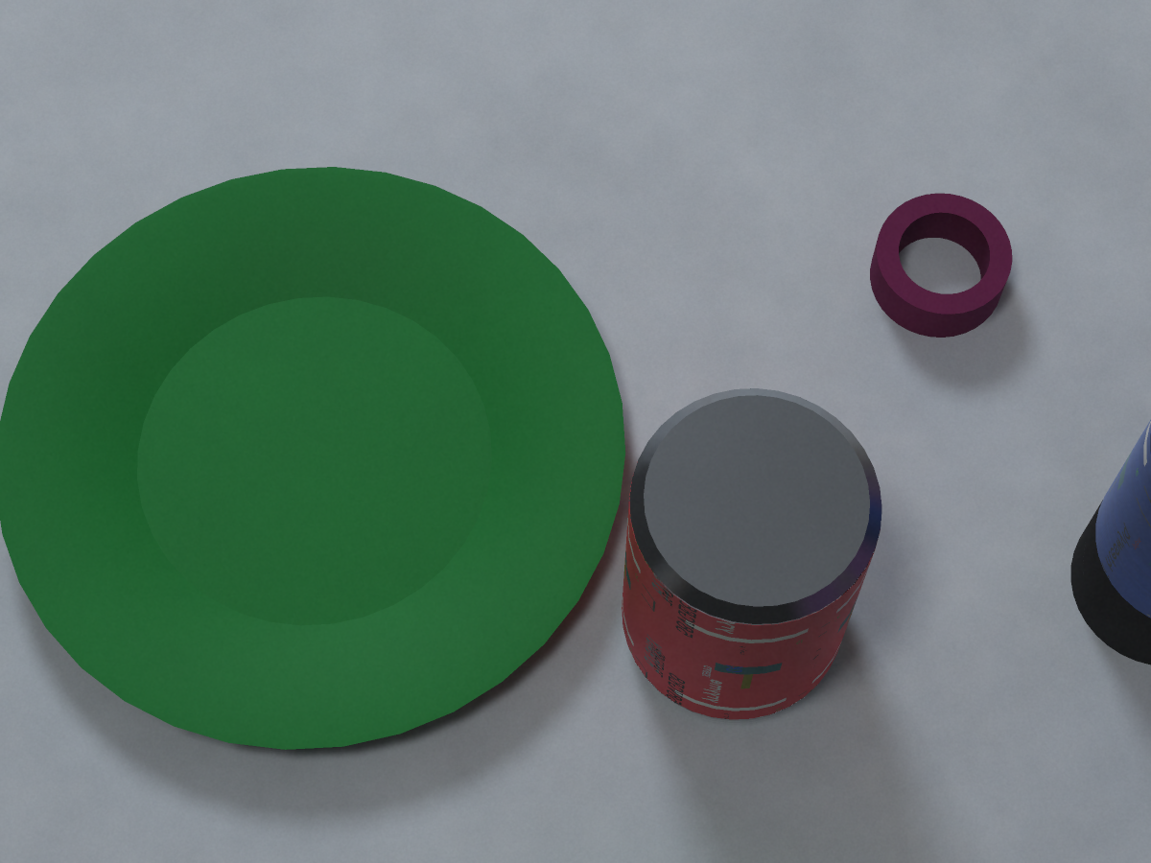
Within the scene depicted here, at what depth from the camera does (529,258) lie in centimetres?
80.1

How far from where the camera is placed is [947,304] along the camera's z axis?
791 mm

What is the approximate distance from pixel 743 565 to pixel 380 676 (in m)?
0.149

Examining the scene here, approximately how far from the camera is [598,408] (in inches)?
30.72

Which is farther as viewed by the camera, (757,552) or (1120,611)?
(1120,611)

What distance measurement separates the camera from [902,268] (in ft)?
2.614

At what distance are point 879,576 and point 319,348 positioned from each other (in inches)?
8.24

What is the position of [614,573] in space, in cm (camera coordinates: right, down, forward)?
(1.3, 4.8, 77.3)

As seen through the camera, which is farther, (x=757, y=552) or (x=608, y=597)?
(x=608, y=597)

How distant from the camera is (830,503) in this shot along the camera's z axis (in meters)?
0.665

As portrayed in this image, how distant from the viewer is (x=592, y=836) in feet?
2.423

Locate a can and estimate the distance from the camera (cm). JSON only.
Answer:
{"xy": [746, 550], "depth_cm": 66.0}

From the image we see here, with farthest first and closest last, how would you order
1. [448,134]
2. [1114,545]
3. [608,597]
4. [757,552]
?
[448,134] → [608,597] → [1114,545] → [757,552]

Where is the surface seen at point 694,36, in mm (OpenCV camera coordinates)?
(45, -148, 855)

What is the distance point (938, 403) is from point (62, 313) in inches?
12.05

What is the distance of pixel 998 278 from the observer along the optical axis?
79.5 cm

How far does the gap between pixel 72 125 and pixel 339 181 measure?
107mm

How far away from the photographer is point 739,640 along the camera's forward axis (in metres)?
0.670
